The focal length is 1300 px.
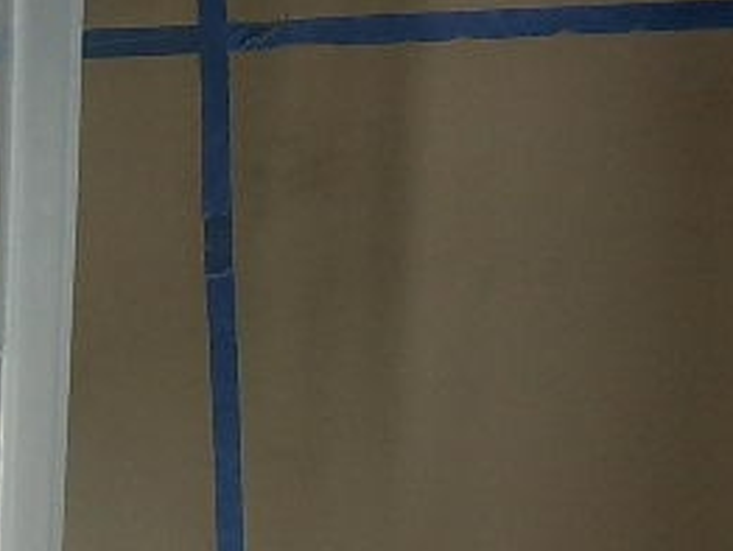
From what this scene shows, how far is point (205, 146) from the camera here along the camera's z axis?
457mm

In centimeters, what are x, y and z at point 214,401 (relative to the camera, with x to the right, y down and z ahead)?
(-5.6, 4.6, 47.7)

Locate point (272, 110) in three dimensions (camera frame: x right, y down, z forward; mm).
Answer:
(-33, -58, 459)

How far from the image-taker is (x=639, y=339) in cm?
49.6

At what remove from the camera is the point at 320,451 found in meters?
0.488

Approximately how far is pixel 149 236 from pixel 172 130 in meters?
0.039

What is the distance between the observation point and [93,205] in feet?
1.495

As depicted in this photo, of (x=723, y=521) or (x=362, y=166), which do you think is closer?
(x=362, y=166)

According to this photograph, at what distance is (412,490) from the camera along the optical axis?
49.6 centimetres

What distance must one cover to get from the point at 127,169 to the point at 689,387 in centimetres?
22.2

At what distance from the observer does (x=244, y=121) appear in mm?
458

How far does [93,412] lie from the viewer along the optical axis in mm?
472

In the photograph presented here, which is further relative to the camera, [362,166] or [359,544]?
[359,544]

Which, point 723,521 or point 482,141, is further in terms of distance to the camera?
point 723,521

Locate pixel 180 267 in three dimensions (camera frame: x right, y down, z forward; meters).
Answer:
(-0.067, -0.003, 0.465)

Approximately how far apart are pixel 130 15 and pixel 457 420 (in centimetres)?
19.1

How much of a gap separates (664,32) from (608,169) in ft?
0.169

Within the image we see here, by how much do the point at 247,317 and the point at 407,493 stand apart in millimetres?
91

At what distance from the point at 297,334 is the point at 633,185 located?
0.431 feet

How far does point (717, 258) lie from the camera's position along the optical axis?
0.494 metres

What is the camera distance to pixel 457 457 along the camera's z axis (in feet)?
1.627
